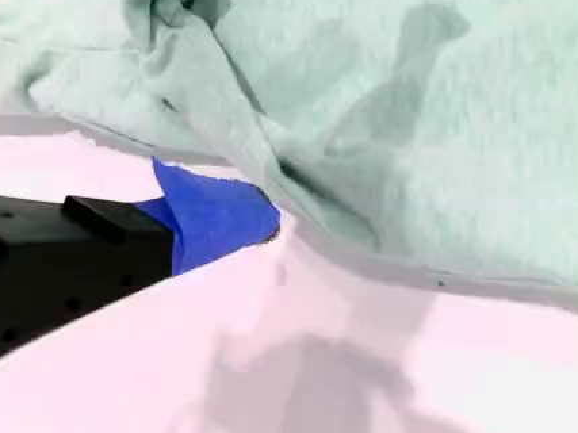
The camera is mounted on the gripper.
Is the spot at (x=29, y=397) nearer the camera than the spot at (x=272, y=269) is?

No

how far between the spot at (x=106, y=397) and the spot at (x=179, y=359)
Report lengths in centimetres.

3.2

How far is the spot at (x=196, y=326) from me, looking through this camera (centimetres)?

17.6

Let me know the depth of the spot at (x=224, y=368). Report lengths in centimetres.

16.5

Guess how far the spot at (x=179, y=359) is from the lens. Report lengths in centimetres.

17.6

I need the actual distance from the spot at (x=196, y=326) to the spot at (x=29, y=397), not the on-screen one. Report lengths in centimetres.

7.8

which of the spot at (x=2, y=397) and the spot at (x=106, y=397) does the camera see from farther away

spot at (x=2, y=397)

